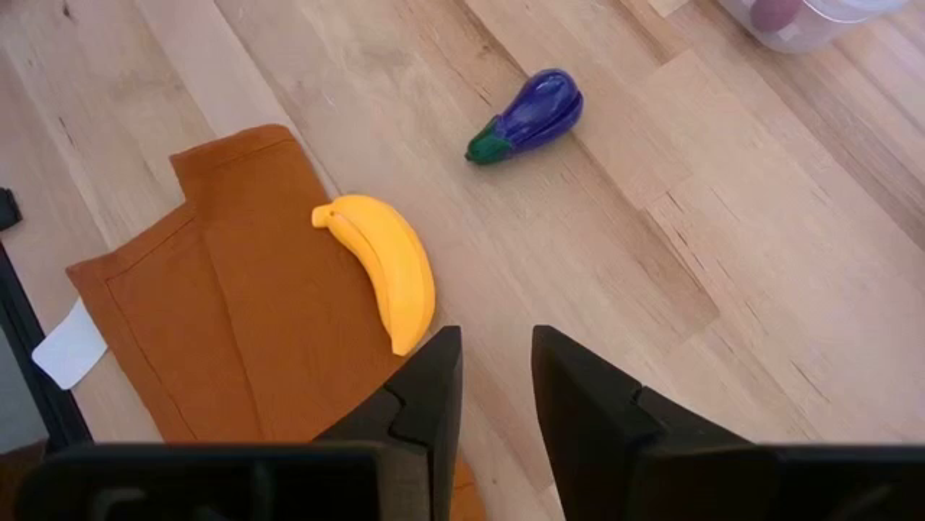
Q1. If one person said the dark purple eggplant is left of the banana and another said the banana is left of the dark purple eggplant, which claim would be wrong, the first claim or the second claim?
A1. The first claim.

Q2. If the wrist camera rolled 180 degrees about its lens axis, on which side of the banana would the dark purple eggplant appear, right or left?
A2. Left.

